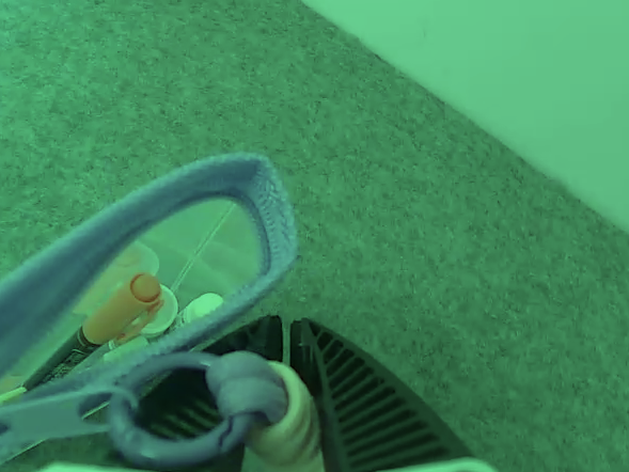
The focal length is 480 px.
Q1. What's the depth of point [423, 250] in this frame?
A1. 0.345 m

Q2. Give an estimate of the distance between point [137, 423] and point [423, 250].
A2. 0.285 m

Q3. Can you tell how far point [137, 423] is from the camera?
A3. 0.083 m

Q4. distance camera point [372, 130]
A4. 0.378 m

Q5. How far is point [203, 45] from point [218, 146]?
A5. 0.091 m

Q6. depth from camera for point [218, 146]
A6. 0.344 m

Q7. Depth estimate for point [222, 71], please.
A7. 0.370 m

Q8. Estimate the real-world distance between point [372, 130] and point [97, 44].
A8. 0.212 m

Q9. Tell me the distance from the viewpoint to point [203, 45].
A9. 0.375 m

